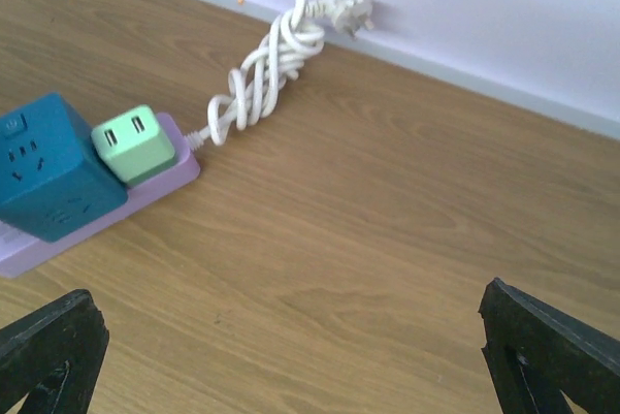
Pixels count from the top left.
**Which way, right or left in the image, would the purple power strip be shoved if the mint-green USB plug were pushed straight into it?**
left

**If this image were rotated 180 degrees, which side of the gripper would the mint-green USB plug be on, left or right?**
right

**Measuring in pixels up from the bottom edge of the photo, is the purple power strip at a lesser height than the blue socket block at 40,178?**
yes

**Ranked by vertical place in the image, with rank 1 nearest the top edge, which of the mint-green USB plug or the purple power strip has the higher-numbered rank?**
the purple power strip

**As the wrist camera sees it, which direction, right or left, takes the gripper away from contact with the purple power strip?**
right

